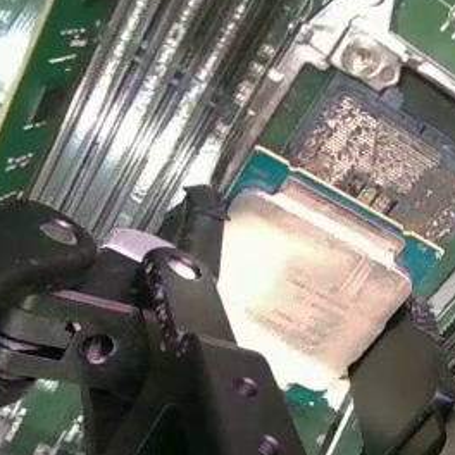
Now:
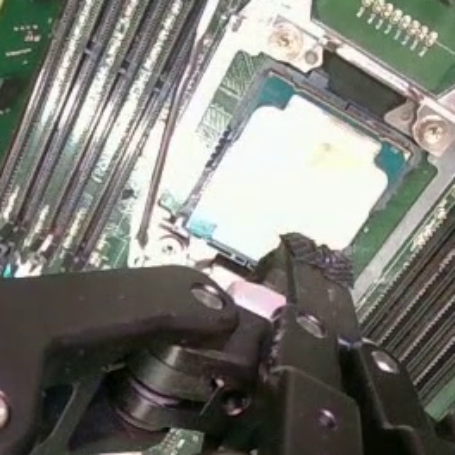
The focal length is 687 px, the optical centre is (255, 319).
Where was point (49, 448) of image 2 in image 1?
on the gripper
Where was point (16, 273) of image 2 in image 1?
hidden
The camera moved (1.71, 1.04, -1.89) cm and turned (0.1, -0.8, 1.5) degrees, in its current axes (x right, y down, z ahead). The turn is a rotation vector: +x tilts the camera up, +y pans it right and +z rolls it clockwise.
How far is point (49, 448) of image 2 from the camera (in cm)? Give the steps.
Match in image 1: it moves with the camera, so can't triangulate
Estimated depth ≈ 9.5 cm
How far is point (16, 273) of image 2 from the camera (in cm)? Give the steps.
Match in image 1: hidden, so can't triangulate
Estimated depth ≈ 20.4 cm
